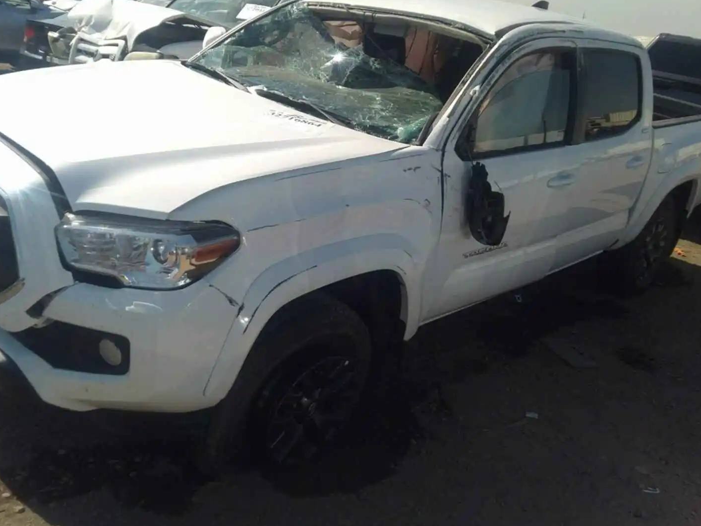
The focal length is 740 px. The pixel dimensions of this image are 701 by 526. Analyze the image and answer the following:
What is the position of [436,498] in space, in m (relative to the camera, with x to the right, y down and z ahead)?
(0.36, 0.99, 3.19)

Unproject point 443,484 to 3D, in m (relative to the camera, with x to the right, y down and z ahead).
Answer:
(0.40, 0.96, 3.28)

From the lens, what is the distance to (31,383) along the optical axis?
94.7 inches

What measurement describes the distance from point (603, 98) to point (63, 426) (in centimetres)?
335

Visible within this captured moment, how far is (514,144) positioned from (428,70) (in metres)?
0.59

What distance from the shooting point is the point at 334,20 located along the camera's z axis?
4.11 meters

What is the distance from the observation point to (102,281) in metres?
2.34

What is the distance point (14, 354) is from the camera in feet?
8.08

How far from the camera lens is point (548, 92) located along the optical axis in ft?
12.7

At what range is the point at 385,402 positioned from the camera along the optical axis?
3.79m

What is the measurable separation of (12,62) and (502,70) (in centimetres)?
1029

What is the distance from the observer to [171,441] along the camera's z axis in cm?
273

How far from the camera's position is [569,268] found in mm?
5823

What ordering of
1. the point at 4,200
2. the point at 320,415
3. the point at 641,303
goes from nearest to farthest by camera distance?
the point at 4,200
the point at 320,415
the point at 641,303

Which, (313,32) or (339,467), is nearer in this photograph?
(339,467)

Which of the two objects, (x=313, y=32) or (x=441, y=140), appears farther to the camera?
(x=313, y=32)

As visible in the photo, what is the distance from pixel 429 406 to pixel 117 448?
5.17ft

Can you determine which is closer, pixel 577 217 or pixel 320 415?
pixel 320 415

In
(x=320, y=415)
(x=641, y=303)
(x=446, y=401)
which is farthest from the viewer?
(x=641, y=303)

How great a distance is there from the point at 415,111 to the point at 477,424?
159 centimetres

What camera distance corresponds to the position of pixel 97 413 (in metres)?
2.51

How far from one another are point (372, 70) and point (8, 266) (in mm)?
2122

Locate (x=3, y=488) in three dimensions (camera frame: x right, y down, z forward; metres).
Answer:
(-1.32, 0.86, 2.78)
